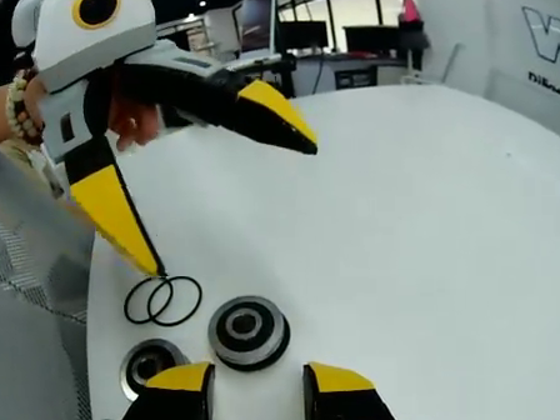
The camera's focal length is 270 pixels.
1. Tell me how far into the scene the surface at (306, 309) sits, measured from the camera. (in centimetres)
Its depth is about 15.7 cm.
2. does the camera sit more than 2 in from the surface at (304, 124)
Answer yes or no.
Yes.
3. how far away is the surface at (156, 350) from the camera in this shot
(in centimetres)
11.9 cm from the camera.
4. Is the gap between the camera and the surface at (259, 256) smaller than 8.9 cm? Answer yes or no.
No.
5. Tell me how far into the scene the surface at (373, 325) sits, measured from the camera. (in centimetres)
Somewhere near 14.2 cm.
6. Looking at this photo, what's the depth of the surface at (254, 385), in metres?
That's 0.119 m.
